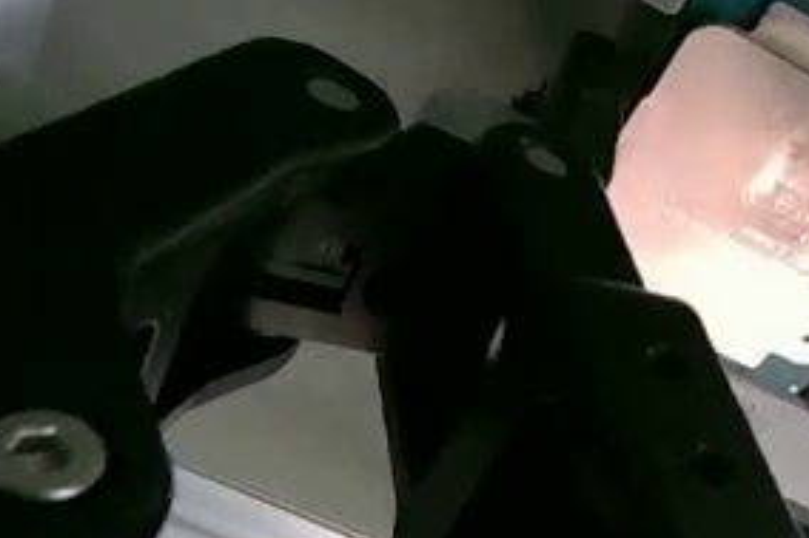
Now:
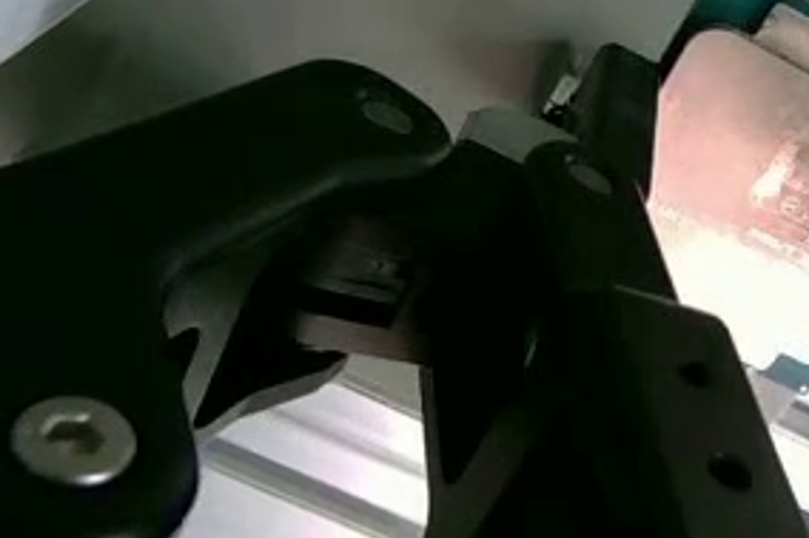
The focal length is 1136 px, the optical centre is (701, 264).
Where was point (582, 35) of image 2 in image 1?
hidden
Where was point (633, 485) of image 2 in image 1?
on the gripper
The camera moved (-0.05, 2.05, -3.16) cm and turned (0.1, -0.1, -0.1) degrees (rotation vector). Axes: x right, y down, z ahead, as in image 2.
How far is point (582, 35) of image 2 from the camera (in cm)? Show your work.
Same point in image 1: hidden, so can't triangulate
Estimated depth ~ 19.1 cm
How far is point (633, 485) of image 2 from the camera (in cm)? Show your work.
Same point in image 1: it moves with the camera, so can't triangulate
Estimated depth ~ 7.5 cm
